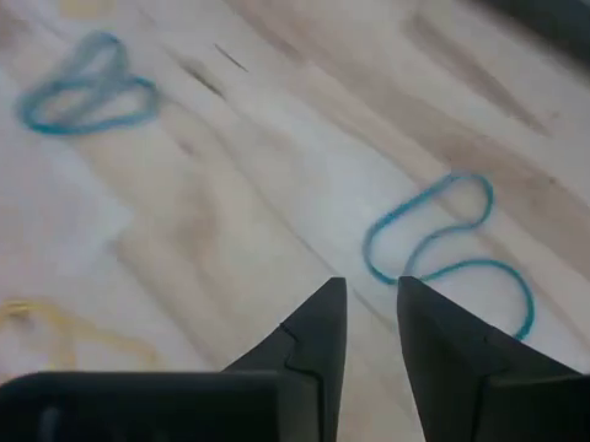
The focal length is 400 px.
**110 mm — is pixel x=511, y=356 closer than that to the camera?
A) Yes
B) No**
A

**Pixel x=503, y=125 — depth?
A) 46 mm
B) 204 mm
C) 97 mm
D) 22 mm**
B

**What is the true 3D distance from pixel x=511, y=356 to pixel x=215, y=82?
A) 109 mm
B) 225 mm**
B

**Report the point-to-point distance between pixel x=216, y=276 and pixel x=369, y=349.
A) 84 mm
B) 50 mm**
A

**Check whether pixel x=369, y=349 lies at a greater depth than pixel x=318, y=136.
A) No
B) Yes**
A

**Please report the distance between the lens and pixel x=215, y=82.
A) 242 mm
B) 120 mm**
A

